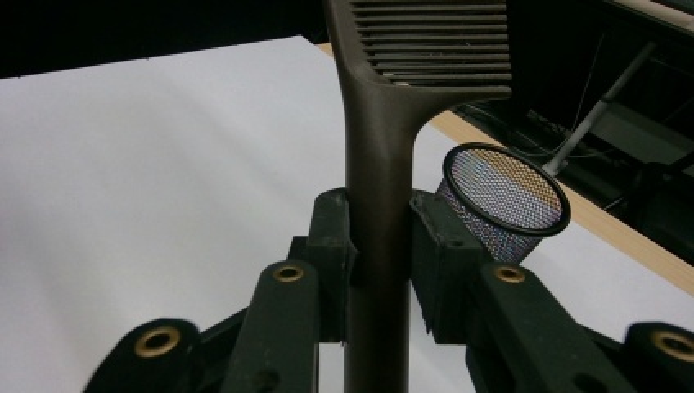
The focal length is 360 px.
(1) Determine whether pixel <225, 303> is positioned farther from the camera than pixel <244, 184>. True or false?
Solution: False.
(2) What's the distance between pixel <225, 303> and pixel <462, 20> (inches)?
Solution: 8.9 inches.
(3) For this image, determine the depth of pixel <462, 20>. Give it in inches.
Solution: 3.4 inches.
